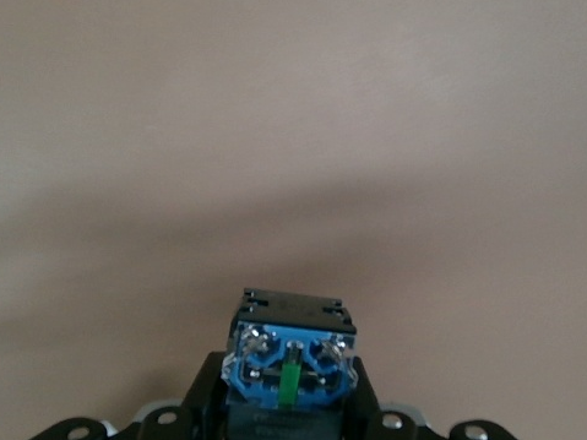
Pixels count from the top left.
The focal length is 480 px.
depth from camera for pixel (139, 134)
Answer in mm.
Approximately 446 millimetres
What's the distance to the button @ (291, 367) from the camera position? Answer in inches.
Approximately 5.1 inches
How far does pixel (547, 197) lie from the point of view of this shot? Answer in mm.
Approximately 418 millimetres
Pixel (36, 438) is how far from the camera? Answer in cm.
Approximately 11.2 centimetres
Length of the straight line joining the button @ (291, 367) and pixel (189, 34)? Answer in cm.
Approximately 37.3 centimetres
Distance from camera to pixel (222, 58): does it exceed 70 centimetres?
No
